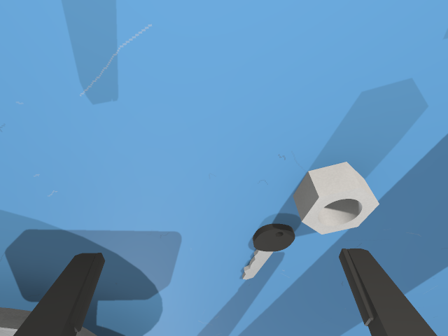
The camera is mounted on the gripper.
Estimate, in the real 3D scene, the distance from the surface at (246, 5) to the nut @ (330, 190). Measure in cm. 6.7
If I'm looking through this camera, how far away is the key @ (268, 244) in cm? 14.1
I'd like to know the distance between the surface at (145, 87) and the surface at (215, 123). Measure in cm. 2.4
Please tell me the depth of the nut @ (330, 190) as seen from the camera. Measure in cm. 10.3
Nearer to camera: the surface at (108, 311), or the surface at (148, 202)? surface at (148, 202)
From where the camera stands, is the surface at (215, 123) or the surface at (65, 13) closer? surface at (65, 13)
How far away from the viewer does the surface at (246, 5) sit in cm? 7.0
